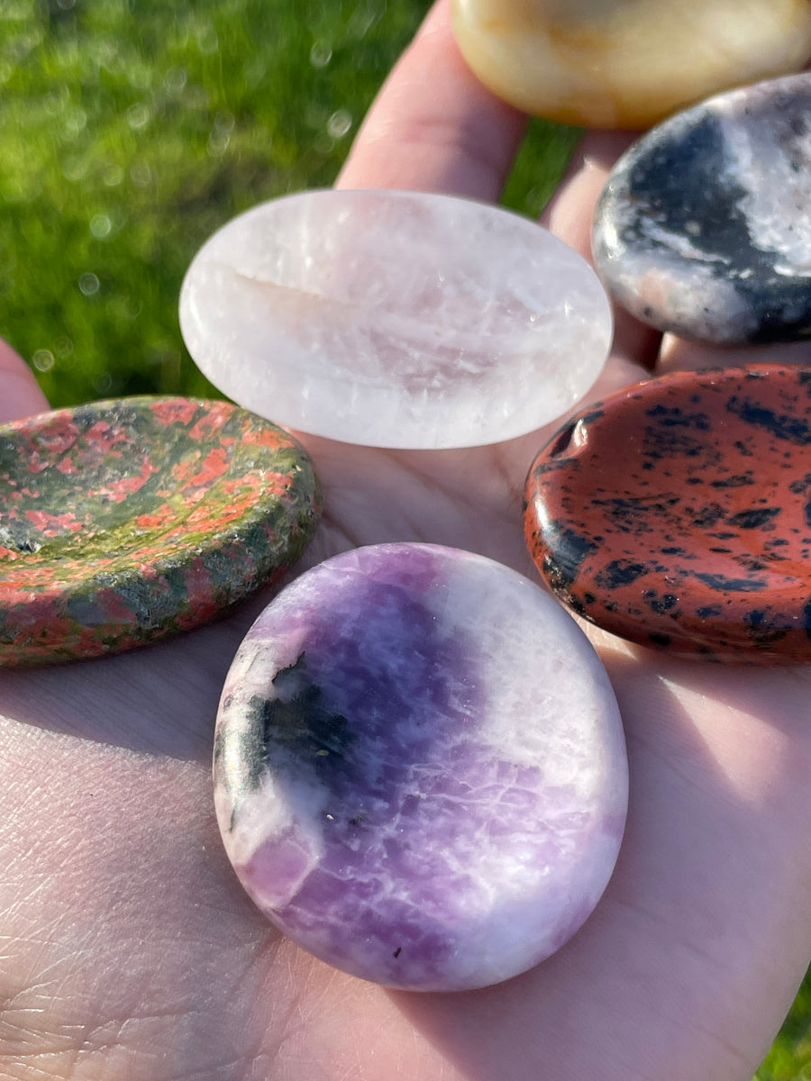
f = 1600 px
Exceeds 20 mm in width: the dendritic opal stone located at 422,767? Answer yes or no. yes
Say the depth of the dendritic opal stone located at 422,767. Roughly is fine. Reply in plain English. Close to 132 mm.
